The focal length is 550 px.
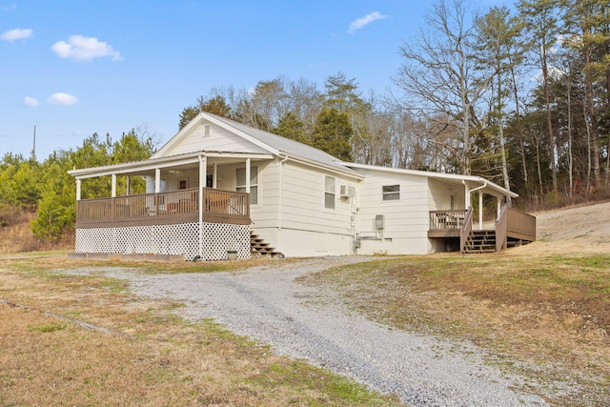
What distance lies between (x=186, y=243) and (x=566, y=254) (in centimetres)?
1121

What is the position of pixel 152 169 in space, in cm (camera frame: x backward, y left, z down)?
(-1961, 541, -121)

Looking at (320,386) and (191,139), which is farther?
(191,139)

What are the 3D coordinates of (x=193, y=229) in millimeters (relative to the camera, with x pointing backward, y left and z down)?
(-17188, 3470, 797)

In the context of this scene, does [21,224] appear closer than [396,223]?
No

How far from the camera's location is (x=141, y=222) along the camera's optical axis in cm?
1859

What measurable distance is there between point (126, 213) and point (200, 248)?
158 inches

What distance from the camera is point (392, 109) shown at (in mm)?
35531

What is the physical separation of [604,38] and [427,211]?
61.8 feet

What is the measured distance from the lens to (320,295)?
1032 cm

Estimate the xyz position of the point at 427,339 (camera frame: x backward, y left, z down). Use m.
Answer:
(-7.01, -1.55, 1.72)

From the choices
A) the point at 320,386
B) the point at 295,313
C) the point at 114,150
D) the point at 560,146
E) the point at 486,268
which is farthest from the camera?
the point at 560,146

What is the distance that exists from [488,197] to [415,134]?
23.5 feet

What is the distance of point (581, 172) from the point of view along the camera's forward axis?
37.5 m

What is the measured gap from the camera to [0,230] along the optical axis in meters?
35.9

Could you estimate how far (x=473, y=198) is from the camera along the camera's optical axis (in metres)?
35.4

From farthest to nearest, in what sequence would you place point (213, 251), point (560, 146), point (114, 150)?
point (560, 146), point (114, 150), point (213, 251)

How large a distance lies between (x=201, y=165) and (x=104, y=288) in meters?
7.06

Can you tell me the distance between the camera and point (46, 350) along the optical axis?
596 centimetres

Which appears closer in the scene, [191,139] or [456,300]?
[456,300]

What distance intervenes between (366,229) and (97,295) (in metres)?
14.0

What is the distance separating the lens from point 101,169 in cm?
2050

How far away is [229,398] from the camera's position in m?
4.61
